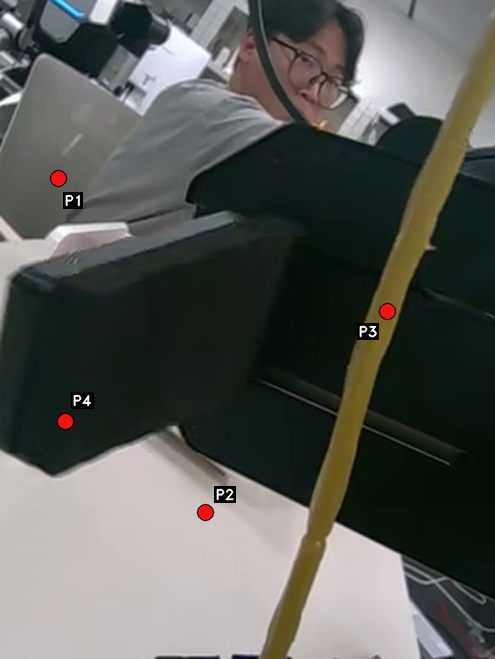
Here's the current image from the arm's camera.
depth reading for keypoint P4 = 0.07 meters.
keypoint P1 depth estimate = 1.46 meters.
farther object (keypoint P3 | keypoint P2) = Keypoint P2.
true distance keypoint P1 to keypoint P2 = 1.02 meters.
